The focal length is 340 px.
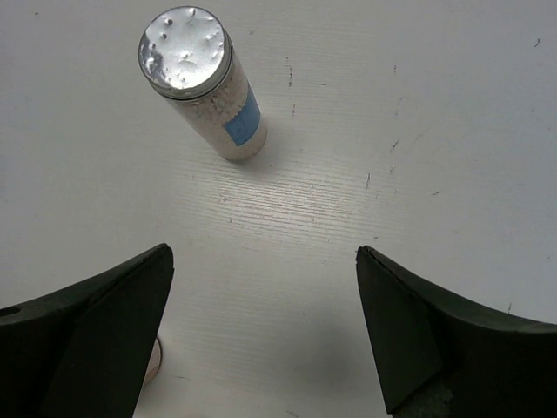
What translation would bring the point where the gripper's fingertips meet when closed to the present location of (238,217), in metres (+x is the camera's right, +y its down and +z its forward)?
(-0.034, -0.013, 0.192)

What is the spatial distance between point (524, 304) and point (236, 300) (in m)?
0.262

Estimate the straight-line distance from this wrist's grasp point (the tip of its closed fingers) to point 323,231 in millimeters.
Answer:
187

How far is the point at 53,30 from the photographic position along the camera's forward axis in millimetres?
395

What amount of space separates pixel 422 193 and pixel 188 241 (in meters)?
0.234

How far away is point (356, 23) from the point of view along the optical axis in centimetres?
35.2

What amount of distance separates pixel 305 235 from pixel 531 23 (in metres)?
0.303

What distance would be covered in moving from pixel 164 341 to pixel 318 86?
0.300 m

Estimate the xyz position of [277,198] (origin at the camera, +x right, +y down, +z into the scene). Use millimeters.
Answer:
(-2, -15, 339)

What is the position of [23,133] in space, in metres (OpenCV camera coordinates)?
(-0.292, -0.092, 0.384)

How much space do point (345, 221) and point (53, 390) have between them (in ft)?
0.925

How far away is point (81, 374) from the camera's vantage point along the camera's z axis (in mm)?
80

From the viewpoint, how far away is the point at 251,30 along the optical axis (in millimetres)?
365

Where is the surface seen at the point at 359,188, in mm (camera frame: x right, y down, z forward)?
(78, -25, 331)

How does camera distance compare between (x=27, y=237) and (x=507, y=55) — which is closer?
(x=507, y=55)

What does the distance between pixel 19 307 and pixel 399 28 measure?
1.271 ft

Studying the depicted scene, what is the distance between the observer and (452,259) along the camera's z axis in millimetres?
312

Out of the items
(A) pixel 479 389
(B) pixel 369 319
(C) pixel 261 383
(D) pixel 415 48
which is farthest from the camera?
(D) pixel 415 48

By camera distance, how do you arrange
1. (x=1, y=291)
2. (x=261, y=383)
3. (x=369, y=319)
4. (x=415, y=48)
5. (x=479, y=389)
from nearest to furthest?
(x=479, y=389)
(x=369, y=319)
(x=261, y=383)
(x=415, y=48)
(x=1, y=291)

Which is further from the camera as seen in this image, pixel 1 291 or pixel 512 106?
pixel 1 291

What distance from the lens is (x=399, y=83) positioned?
0.338 m

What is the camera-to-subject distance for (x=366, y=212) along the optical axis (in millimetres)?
327

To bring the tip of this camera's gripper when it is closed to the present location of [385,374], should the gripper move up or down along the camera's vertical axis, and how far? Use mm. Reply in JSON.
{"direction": "down", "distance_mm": 35}

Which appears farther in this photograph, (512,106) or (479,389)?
(512,106)

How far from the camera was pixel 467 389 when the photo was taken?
6.5cm

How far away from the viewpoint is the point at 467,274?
30.9 centimetres

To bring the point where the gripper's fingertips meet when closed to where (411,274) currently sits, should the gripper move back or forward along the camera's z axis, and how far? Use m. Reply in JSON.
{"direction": "back", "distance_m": 0.045}
